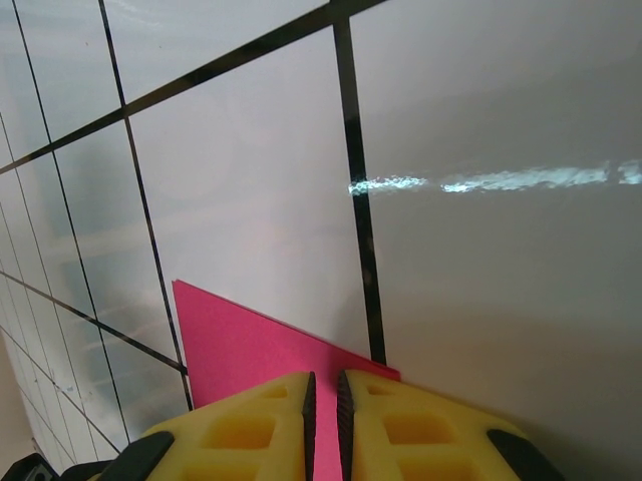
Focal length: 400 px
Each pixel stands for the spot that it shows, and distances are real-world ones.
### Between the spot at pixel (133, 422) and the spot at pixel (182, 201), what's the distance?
Best guess: 16.5 cm.

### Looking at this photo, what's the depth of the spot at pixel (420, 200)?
7.0 cm or so.

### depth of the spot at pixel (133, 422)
It's 22.5 cm away.

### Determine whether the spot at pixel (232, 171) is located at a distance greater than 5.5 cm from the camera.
yes

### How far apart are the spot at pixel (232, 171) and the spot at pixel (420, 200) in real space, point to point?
approx 5.5 cm

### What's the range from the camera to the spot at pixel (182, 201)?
12.6 cm from the camera.

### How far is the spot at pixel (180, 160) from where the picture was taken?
Its depth is about 12.1 cm.

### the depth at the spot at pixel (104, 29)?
Close to 13.5 cm.

